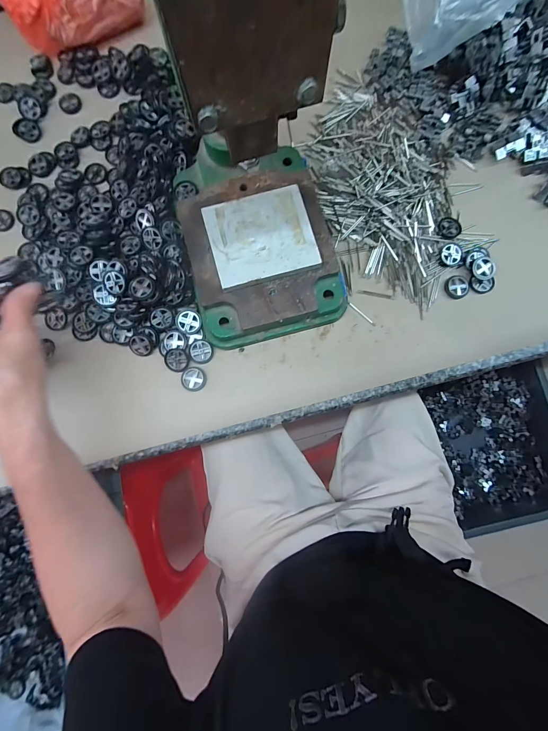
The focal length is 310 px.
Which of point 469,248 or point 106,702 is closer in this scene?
point 106,702

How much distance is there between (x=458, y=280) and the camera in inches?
14.19

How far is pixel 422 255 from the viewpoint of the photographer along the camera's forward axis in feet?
1.196

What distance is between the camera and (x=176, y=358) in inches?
13.67

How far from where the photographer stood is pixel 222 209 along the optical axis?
32.4 centimetres

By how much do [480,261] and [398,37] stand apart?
31.8cm

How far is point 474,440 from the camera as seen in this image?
0.904 meters

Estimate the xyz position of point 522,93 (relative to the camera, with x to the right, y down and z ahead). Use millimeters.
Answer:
(305, -333, 374)

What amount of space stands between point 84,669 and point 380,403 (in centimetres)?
49.1

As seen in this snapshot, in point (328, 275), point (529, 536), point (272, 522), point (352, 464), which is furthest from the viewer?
point (529, 536)

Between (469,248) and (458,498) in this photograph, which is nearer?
(469,248)

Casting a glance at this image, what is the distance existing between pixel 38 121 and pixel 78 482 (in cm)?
45.2

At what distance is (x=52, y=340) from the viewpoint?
13.57 inches

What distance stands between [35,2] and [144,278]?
1.140ft

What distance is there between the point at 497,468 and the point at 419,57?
0.956 m

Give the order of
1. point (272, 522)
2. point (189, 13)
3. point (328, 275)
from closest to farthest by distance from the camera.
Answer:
1. point (189, 13)
2. point (328, 275)
3. point (272, 522)

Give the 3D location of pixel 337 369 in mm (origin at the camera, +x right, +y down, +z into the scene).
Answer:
(74, 5, 352)

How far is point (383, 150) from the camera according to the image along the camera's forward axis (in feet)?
1.237

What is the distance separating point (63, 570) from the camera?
25.4cm

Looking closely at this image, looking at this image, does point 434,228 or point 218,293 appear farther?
point 434,228

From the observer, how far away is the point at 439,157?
38.0 centimetres

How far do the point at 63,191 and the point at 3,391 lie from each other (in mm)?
281

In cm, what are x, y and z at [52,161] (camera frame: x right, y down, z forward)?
(-27.9, -25.7, 38.5)
